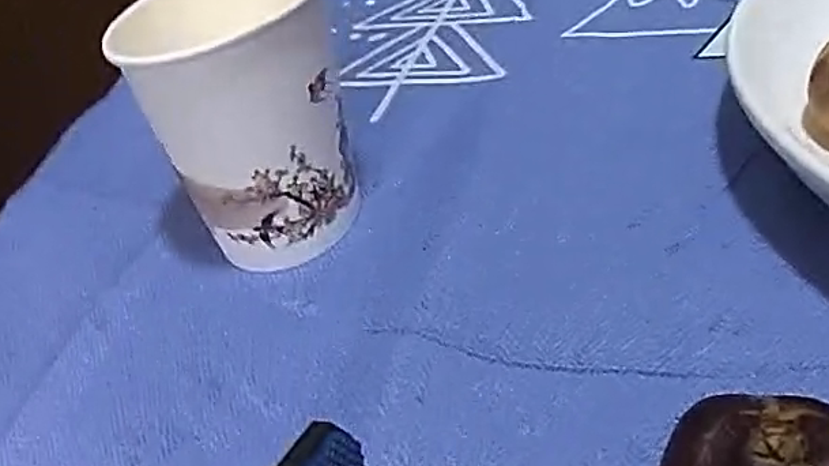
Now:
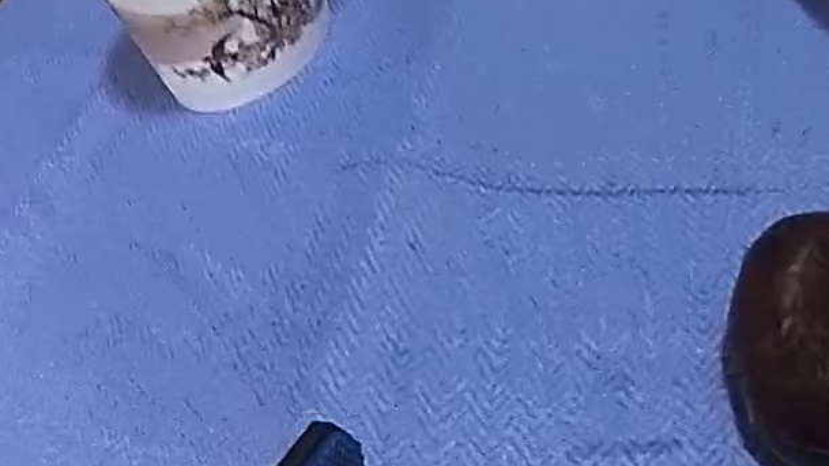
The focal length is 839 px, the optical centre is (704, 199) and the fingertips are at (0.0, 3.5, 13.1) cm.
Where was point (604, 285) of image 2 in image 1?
[566, 441]
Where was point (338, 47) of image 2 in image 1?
[365, 229]
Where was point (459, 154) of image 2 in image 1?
[460, 329]
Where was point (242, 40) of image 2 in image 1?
[288, 216]
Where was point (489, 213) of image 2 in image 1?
[481, 379]
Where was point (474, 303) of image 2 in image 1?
[465, 448]
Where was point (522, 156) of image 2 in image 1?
[510, 334]
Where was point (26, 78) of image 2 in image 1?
[87, 213]
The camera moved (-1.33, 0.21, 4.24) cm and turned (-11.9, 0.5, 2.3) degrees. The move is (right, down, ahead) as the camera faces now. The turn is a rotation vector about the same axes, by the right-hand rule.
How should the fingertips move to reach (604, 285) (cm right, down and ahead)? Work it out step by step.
Same point in image 1: (566, 441)
Lens distortion: too large to triangulate
Depth ≈ 15.2 cm
Right of the camera = (x - centre x) · depth / focal length = (604 - 704) · 15.2 / 839 = -1.8 cm
Down from the camera = (y - centre y) · depth / focal length = (285 - 199) · 15.2 / 839 = 1.6 cm
From the fingertips = (right, down, depth) - fingertips = (-1.8, 1.6, 15.2) - (0.0, 3.5, 13.1) = (-1.8, -1.9, 2.1) cm
Between the fingers? no
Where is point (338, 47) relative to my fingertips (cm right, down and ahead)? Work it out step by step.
Same point in image 1: (365, 229)
Lens distortion: too large to triangulate
Depth ≈ 20.8 cm
Right of the camera ≈ -9.9 cm
Down from the camera ≈ -4.1 cm
From the fingertips = (right, down, depth) - fingertips = (-9.9, -4.1, 20.8) - (0.0, 3.5, 13.1) = (-9.9, -7.6, 7.7) cm
Between the fingers? no
